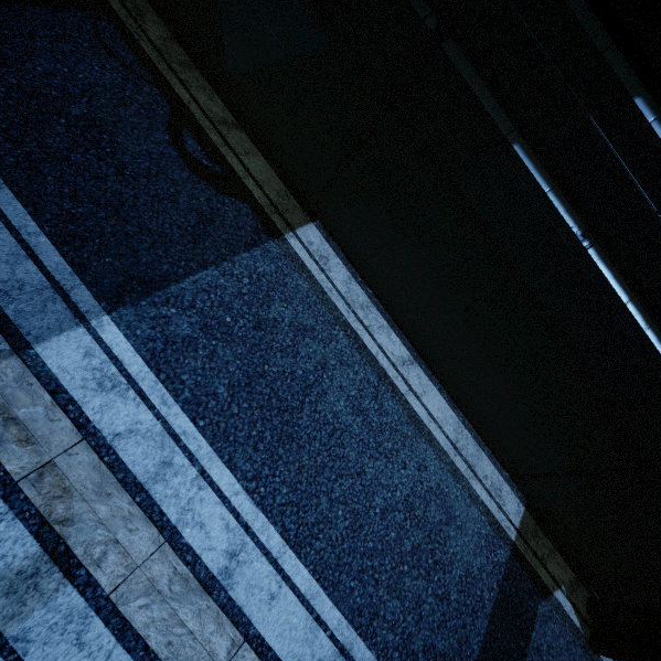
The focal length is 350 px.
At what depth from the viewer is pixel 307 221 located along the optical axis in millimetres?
6067

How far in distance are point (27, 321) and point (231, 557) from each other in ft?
10.3

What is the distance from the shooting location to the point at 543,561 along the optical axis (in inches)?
238

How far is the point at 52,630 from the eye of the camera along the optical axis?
2828 millimetres

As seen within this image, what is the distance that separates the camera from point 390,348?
5.99 meters

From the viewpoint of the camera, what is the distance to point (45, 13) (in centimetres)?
488

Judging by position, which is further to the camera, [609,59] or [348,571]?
[348,571]

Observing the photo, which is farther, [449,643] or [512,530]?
[512,530]

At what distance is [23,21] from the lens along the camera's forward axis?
4660mm

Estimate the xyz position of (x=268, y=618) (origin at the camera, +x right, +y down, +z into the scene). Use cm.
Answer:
(-64, 298, 364)

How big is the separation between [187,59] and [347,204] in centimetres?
370

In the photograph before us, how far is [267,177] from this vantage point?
5.95 metres

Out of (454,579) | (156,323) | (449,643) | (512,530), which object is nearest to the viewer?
(156,323)

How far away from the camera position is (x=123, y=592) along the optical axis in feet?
10.2

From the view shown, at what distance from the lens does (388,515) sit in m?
4.80

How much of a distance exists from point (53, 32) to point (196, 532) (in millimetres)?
6657

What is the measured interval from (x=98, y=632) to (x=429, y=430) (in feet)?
15.2

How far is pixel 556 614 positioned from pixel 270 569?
521cm

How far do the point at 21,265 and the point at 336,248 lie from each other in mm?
4206

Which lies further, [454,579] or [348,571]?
[454,579]

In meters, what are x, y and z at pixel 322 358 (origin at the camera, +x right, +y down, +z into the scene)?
(-0.11, 0.41, 5.18)

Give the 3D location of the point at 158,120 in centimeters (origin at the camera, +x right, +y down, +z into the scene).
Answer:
(-252, -307, 520)

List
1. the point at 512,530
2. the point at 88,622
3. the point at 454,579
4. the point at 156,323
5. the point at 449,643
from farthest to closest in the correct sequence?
1. the point at 512,530
2. the point at 454,579
3. the point at 449,643
4. the point at 156,323
5. the point at 88,622
